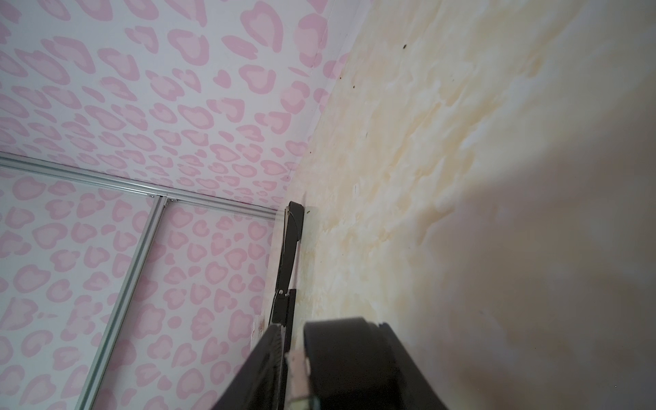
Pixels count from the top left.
- Which is more close to camera, point (216,295) or the black stapler at (291,248)?
[a] point (216,295) [b] the black stapler at (291,248)
- b
- What's the camera depth reading for point (261,245)?
[a] 135 centimetres [b] 205 centimetres [c] 88 centimetres [d] 312 centimetres
- c
- Find the depth of point (557,361).
[a] 4 centimetres [b] 10 centimetres [c] 6 centimetres
- c
- Give the 3D distance separating the black stapler at (291,248) and point (444,251).
[a] 21 centimetres [b] 30 centimetres
- b
- depth check: point (468,243) vs point (144,277), which is farther
[a] point (144,277) [b] point (468,243)
- a
- What's the range from the camera to point (582,125)?
[a] 7 centimetres [b] 12 centimetres
- a
- Judging from the image, how far is point (468,243) from point (261,245)?
[a] 292 centimetres [b] 85 centimetres [c] 158 centimetres [d] 539 centimetres
- b
